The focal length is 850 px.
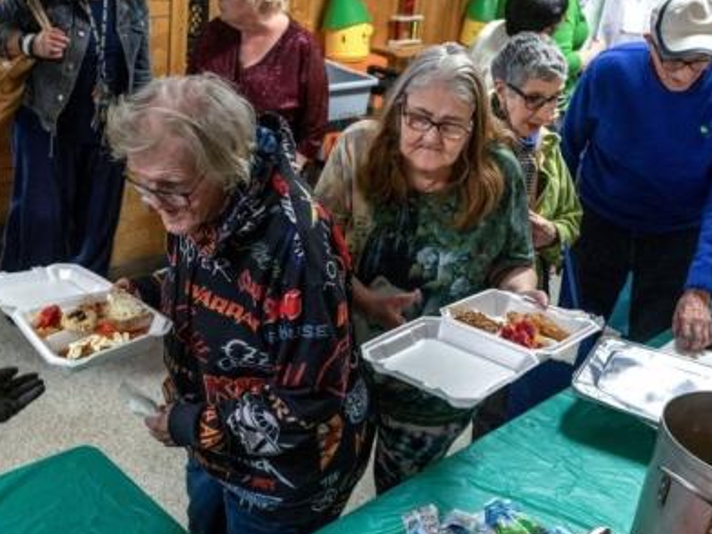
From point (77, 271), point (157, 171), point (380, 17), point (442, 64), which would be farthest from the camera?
point (380, 17)

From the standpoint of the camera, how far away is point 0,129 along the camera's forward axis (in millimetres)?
3775

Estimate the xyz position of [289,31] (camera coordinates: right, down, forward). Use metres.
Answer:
(-0.25, -0.90, 3.21)

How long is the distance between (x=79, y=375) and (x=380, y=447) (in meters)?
1.65

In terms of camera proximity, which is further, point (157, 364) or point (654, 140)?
point (157, 364)

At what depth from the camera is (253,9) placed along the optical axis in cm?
308

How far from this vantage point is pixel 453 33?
5.30m

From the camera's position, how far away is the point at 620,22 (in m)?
4.63

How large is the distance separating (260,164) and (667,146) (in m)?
1.48

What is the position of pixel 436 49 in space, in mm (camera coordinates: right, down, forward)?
(176, -475, 1856)

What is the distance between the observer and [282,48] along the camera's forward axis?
10.4 feet

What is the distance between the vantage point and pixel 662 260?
2636 millimetres

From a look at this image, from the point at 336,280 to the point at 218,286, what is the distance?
0.20m

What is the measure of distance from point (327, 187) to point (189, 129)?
625mm

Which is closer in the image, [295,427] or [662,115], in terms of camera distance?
[295,427]

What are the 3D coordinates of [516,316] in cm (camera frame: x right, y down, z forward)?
(37, 12, 202)

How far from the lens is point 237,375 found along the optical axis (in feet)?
4.90

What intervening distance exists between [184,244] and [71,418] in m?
1.68

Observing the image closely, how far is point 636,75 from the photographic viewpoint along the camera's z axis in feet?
8.13

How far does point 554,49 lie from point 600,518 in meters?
1.24

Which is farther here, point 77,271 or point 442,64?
point 77,271

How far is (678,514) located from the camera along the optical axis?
1340 mm

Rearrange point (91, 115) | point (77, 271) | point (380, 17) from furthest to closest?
1. point (380, 17)
2. point (91, 115)
3. point (77, 271)
